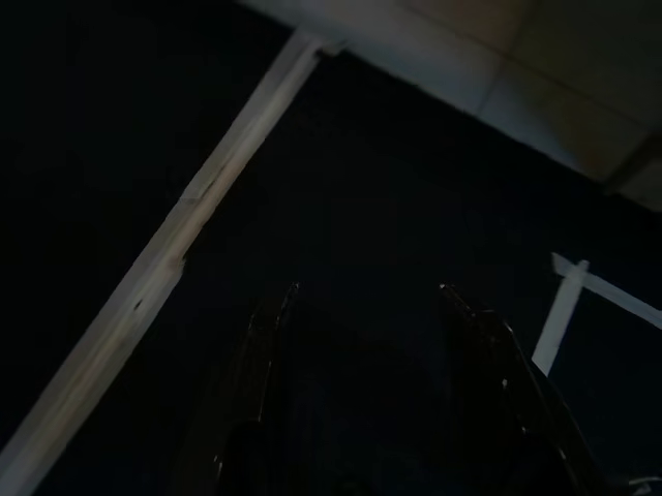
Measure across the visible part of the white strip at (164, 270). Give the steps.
Physical size ≈ 6.7 cm
Edges: (141, 254), (178, 280)
Size in the image = √((178 − 141)² + (280 − 254)²) = 45 px
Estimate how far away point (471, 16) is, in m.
0.853
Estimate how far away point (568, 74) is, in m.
0.840
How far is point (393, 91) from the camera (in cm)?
76.9
